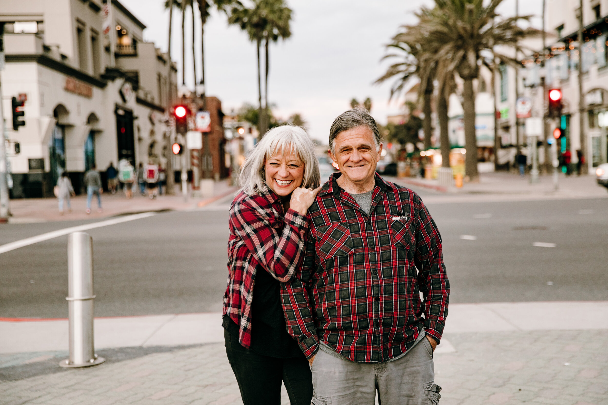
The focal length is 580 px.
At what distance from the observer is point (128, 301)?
7500mm

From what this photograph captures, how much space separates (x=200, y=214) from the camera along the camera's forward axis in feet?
62.4

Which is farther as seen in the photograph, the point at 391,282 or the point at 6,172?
the point at 6,172

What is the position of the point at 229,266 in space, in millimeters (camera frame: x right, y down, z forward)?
(-335, 288, 2613)

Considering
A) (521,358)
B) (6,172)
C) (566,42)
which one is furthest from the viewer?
(566,42)

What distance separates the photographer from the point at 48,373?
480 centimetres

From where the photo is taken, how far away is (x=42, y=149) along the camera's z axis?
2594 cm

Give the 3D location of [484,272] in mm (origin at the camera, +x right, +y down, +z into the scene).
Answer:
(2661, 1033, 8525)

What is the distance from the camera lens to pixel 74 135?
30.4 meters

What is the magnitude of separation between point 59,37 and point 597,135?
32.2m

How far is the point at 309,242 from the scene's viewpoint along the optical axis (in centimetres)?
245

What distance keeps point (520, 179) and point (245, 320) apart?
35725mm

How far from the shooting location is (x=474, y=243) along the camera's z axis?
36.4 ft

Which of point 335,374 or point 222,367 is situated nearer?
point 335,374

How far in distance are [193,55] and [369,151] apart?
34.1m

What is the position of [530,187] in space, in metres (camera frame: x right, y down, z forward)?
(10.51, -0.70, 26.76)

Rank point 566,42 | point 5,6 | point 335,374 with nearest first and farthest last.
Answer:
1. point 335,374
2. point 5,6
3. point 566,42

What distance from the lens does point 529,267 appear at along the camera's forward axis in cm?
872

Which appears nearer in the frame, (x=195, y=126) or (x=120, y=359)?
(x=120, y=359)

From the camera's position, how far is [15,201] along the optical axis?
82.0ft

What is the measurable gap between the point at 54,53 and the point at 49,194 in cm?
677

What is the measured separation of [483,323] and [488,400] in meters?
1.93

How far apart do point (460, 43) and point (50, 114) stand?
20661 millimetres
